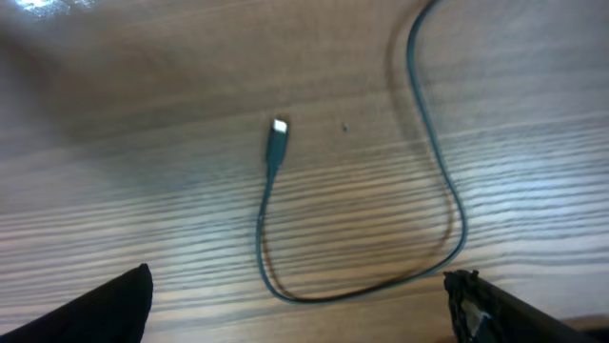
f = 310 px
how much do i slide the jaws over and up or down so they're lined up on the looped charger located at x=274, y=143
1.8 centimetres left, 0.3 centimetres up.

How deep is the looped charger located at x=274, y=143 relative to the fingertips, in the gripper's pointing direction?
11.9 centimetres.

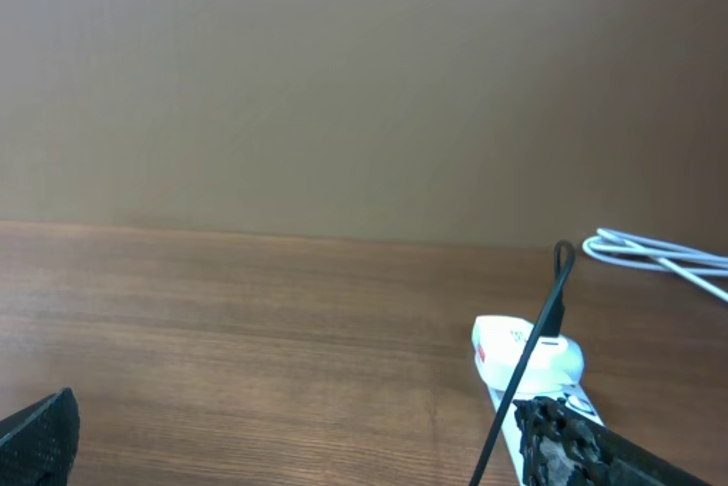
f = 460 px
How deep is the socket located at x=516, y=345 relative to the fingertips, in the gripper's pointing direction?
20.4 centimetres.

